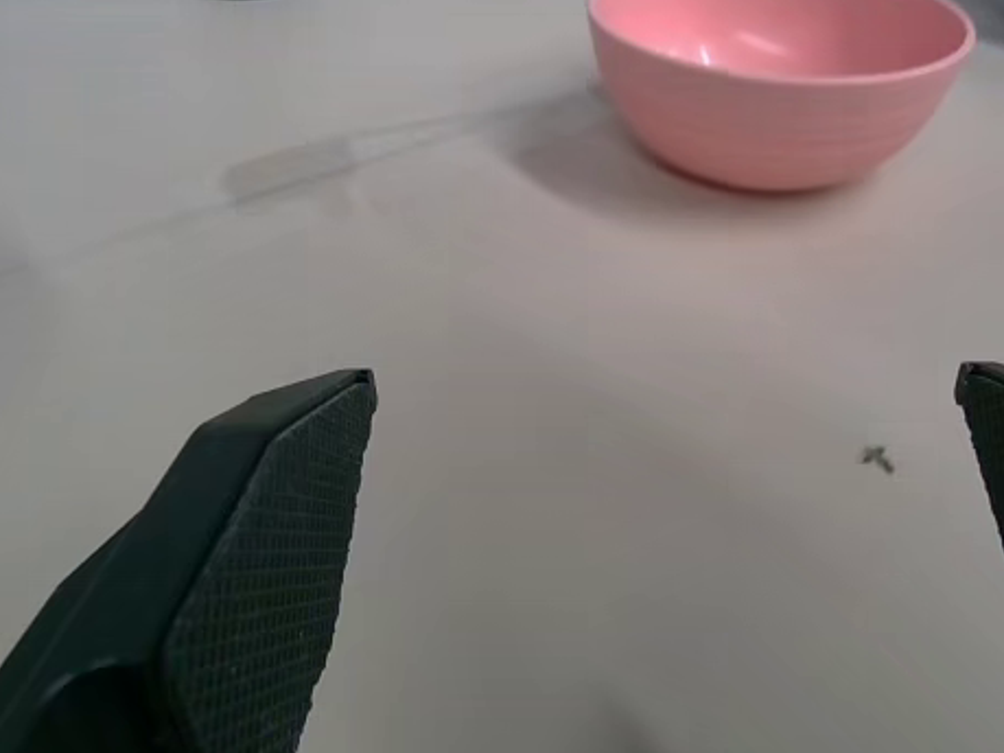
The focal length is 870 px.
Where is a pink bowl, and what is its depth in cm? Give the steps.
Position in the image: (703, 66)
Opposite edges: (602, 73), (956, 73)
Apparent span = 956 - 602 = 354 px
Actual span ≈ 11.3 cm
Depth = focal length × actual span / apparent span = 870 × 11.3 / 354 = 27.8 cm
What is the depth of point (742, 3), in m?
0.364
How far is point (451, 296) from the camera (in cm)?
26.5
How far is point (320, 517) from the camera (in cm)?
8.4
